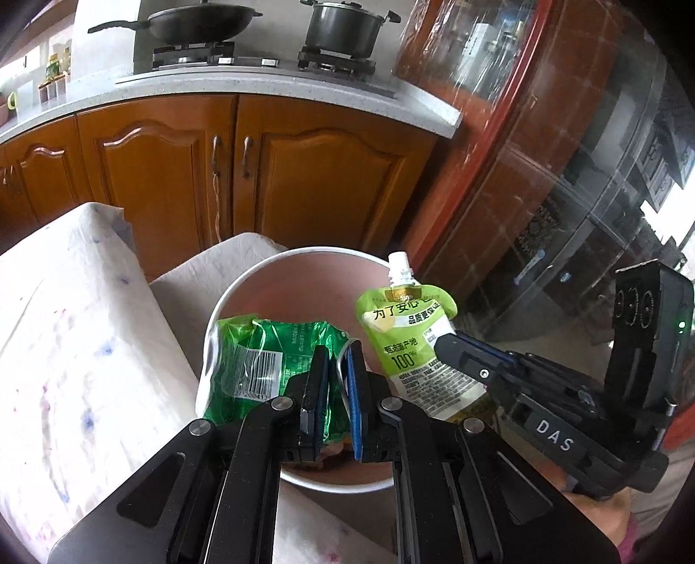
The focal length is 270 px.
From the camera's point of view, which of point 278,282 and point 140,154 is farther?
point 140,154

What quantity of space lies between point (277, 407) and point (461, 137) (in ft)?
2.21

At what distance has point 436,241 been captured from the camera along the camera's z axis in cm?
60.7

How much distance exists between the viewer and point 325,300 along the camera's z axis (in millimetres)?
286

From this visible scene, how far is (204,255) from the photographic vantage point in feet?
1.62

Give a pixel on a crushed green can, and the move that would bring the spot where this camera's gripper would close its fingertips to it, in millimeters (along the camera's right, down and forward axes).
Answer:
(261,366), offset (-33, 2, -16)

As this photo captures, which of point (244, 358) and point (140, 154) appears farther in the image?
point (140, 154)

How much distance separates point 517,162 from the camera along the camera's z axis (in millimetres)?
420

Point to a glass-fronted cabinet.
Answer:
(565, 195)

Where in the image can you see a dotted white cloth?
(65,356)

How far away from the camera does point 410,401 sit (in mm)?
134

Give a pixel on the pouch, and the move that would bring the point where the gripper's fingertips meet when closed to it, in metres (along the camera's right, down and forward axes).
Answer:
(406, 342), offset (0.044, 0.000, 0.028)

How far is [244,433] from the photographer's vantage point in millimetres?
63

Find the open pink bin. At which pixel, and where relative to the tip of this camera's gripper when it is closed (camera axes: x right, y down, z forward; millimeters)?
(269, 269), offset (-54, -48, 85)

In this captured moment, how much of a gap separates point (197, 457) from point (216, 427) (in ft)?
0.06

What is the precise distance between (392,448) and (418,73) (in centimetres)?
104.5

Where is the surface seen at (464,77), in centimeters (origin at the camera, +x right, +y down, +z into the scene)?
(35.1, -56.0, 49.5)

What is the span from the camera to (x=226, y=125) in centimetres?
44.9

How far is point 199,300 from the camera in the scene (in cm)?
43.0

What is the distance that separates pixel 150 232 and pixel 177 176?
223mm

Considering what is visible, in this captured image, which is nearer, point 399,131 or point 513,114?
point 513,114

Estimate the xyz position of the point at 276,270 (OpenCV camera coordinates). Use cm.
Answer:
(-5.0, -1.2, 22.4)
